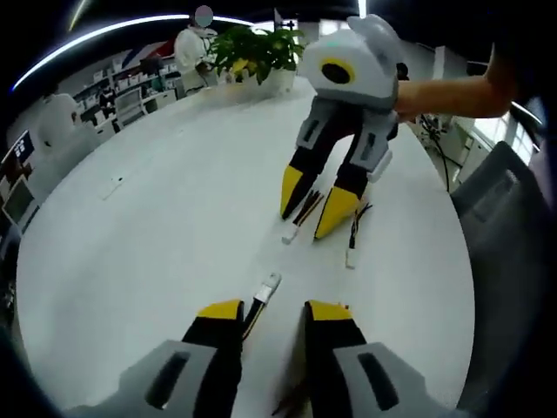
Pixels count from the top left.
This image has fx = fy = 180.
The depth of the spot at (285, 111) is 44.5 cm.
The distance between the lens and the white table at pixel (156, 243) is 16.3 cm.
In camera coordinates, the spot at (396, 198) has a depth of 20.7 cm.
In this image, the depth of the spot at (392, 336) is roughly 10.1 cm.
From where the picture was taken, the spot at (251, 145) is about 29.6 cm away.
The distance between the lens and the spot at (411, 252) is 15.2 cm.
The 3D distance between the white table at pixel (156, 243) and the spot at (392, 336) comes to 23.9 cm.
